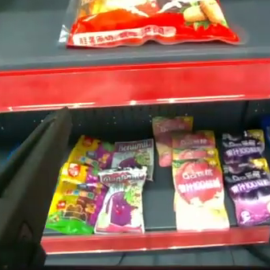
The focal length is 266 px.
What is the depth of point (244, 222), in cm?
55.9
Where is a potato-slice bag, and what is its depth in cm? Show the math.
Position in the image: (147, 13)
Edge pixels: (76, 14), (223, 14)
Size in the image = 223 - 76 = 147 px
True size ~ 15.3 cm
Distance from the camera = focal length * true size / size in the image = 266 * 15.3 / 147 = 27.7 cm
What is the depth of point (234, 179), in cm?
62.3
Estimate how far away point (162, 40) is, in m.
0.272
